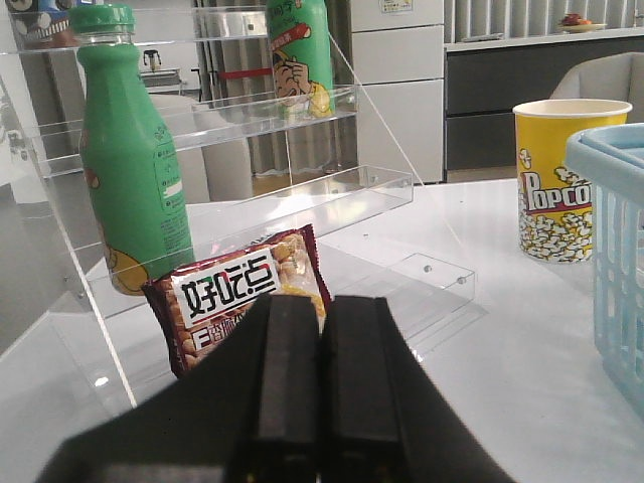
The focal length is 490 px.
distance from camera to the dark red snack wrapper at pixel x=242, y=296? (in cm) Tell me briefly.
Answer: It's roughly 35.8 cm from the lens.
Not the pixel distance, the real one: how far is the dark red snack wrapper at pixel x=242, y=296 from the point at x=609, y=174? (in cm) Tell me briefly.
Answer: I'd say 25.4 cm.
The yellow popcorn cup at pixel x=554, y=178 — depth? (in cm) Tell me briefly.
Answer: It's 55.0 cm away.
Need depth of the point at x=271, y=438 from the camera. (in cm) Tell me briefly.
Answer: It's 7.2 cm away.
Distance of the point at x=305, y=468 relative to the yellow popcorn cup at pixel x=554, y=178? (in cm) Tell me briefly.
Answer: About 55.0 cm.
